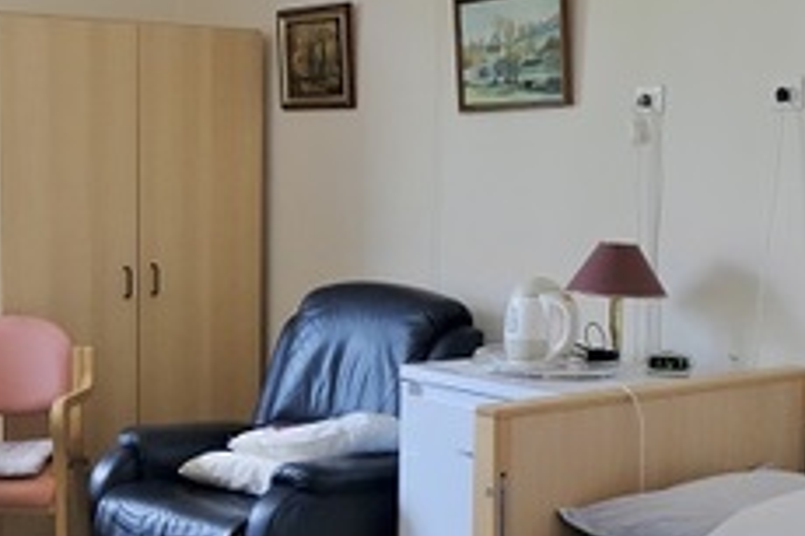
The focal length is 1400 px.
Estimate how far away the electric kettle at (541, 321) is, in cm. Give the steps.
Edges: (540, 278), (540, 365)
True span: about 21.2 cm
Apparent span = 365 - 278 = 87 px
Depth = focal length * true span / apparent span = 1400 * 21.2 / 87 = 341.1 cm
